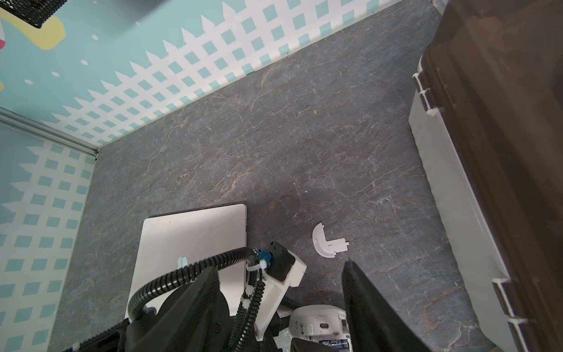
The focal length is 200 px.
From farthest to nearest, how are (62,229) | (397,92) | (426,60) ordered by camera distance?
(62,229), (397,92), (426,60)

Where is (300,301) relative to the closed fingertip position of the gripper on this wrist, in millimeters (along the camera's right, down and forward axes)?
(40, 155, 237)

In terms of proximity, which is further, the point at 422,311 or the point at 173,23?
the point at 173,23

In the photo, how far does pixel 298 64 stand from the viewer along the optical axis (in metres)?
0.519

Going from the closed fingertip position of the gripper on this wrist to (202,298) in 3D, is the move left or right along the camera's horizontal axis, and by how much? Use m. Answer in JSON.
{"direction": "left", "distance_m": 0.031}

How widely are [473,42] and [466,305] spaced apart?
295 mm

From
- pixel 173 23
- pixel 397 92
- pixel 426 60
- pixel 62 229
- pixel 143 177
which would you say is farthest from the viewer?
pixel 62 229

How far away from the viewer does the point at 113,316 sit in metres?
0.465

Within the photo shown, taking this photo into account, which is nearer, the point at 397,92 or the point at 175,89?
the point at 397,92

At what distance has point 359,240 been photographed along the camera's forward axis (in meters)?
0.330

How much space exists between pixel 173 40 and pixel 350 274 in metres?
0.639

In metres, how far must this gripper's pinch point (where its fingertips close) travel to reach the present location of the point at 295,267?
0.164

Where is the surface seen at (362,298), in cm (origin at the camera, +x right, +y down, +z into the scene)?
(3.3, 4.6, 7.6)

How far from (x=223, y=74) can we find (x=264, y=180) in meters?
0.379

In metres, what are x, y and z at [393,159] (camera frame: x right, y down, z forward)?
(0.209, -0.019, 0.352)

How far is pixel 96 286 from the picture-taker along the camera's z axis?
519 mm

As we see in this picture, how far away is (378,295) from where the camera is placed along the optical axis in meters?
0.073

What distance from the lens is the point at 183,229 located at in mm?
467

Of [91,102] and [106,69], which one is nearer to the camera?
[106,69]

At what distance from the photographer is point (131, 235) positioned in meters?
0.535

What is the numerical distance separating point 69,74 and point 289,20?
62.6 centimetres

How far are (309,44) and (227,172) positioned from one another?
38.5 centimetres

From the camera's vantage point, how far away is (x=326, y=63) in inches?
19.11

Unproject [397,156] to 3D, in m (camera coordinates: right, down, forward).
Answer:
(0.216, -0.023, 0.351)

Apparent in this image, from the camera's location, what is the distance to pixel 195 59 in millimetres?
567

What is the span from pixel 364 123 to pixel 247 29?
15.12 inches

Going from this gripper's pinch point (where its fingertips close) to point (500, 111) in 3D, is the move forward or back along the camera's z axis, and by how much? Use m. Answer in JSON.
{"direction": "forward", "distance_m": 0.062}
